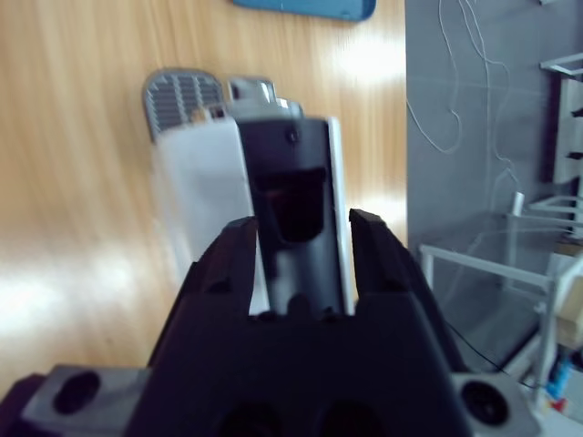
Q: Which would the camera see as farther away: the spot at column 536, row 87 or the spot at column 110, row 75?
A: the spot at column 536, row 87
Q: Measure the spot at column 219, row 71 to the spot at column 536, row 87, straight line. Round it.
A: approx. 124 inches
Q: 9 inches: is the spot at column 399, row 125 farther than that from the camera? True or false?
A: true
